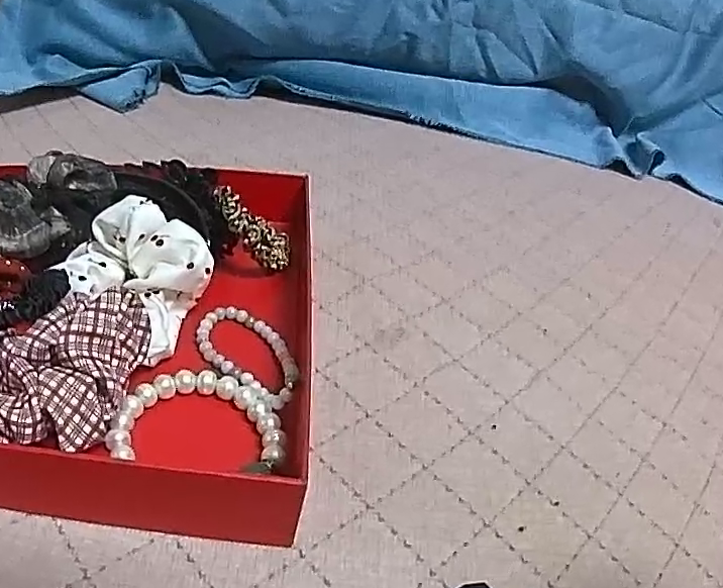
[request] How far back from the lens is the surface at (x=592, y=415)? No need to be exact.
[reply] It's 29 centimeters away.
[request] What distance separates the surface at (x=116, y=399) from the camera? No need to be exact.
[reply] It's about 21 centimeters away.
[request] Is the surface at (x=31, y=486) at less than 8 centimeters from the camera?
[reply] no
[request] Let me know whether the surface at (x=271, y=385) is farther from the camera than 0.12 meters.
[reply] yes
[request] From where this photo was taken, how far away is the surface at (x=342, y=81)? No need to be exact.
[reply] It's 62 centimeters away.
